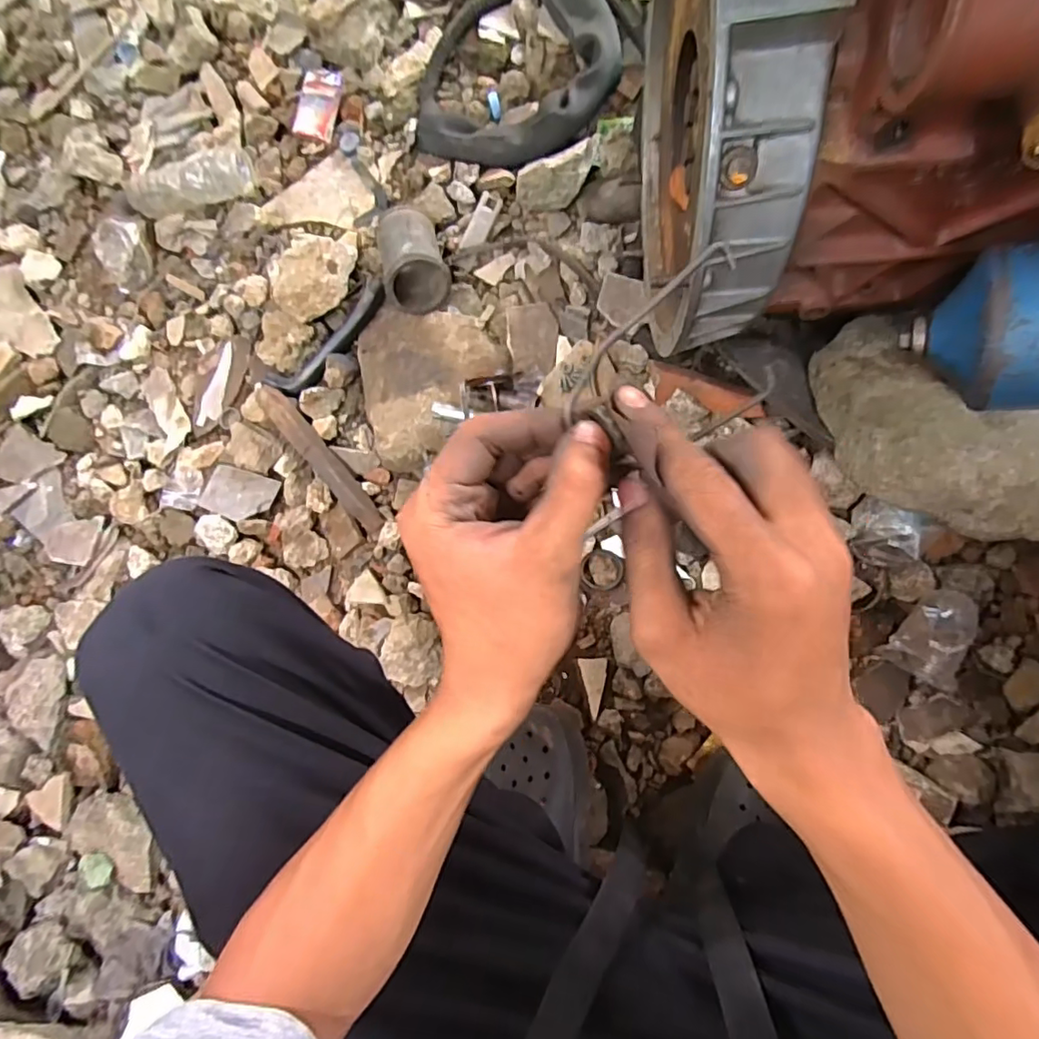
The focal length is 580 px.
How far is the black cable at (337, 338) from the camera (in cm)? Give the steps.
Edges: (272, 387), (384, 288)
True span ≈ 20.0 cm
Span in pixels = √((384 - 272)² + (387 - 288)²) = 149 px
Depth = focal length × true span / span in pixels = 580 × 20.0 / 149 = 77.9 cm
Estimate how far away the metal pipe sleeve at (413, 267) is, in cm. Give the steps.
Edges: (400, 207), (425, 314)
True span ≈ 14.3 cm
Span in pixels = √((425 - 400)² + (314 - 207)²) = 110 px
Depth = focal length × true span / span in pixels = 580 × 14.3 / 110 = 75.4 cm
